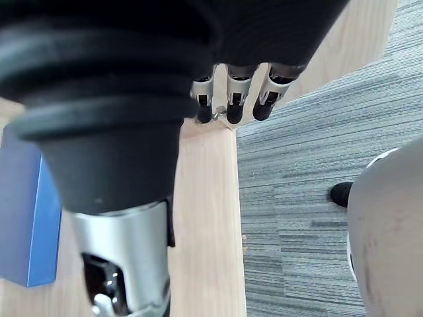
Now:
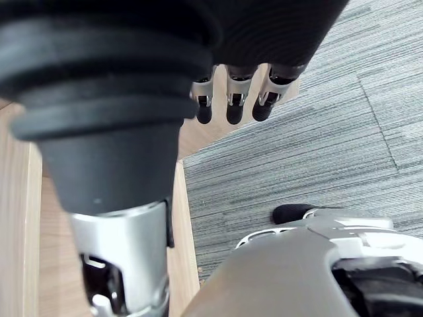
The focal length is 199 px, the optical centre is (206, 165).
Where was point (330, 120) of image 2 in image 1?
[418, 91]
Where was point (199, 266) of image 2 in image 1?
[243, 234]
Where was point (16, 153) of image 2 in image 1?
hidden
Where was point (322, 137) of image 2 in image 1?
[405, 110]
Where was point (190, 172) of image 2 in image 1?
[242, 142]
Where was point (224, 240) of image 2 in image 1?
[272, 212]
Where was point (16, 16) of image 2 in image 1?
on the gripper
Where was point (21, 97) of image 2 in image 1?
on the gripper
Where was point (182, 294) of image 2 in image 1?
[226, 256]
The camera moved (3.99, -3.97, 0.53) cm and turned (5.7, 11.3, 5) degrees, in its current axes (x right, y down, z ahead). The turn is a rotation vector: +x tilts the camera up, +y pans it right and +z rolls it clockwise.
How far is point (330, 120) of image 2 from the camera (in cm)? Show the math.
Match in image 1: (418, 91)
Lens distortion: too large to triangulate
Estimated depth ≈ 59.1 cm
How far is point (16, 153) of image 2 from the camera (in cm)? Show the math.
Match in image 1: hidden, so can't triangulate
Estimated depth ≈ 28.9 cm
